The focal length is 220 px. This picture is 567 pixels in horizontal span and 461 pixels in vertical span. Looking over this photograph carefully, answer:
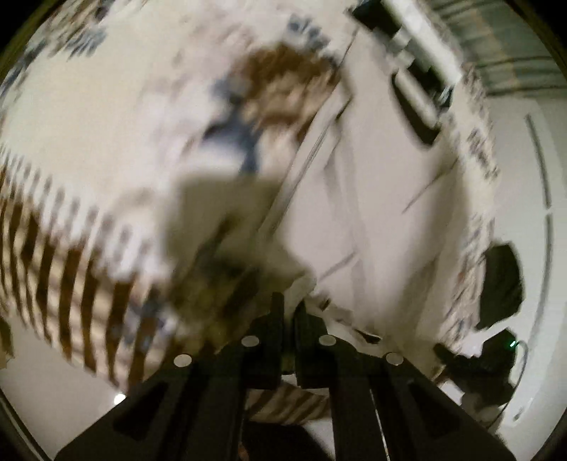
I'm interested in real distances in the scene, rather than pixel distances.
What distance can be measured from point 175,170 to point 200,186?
26 mm

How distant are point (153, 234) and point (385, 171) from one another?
0.904 ft

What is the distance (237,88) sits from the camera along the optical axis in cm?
16.6

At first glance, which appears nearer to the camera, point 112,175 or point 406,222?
point 112,175

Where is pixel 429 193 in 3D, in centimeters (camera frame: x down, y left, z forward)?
(-8.2, -25.2, 31.8)

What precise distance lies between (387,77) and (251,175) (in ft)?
0.992

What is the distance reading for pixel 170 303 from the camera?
164 mm

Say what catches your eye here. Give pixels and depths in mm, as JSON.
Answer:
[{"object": "beige long-sleeved shirt", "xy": [372, 199], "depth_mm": 251}]

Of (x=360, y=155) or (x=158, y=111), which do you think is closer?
(x=158, y=111)

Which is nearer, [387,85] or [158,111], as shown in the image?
[158,111]

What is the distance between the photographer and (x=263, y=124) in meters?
0.183

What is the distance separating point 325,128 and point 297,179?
72 mm

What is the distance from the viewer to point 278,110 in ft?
0.615

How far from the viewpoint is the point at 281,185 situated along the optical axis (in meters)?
0.193

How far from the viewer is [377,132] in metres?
0.245

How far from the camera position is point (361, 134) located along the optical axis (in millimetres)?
234

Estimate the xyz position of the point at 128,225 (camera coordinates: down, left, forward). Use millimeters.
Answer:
(-11, 128, 144)

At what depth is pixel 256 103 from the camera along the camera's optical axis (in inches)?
6.99
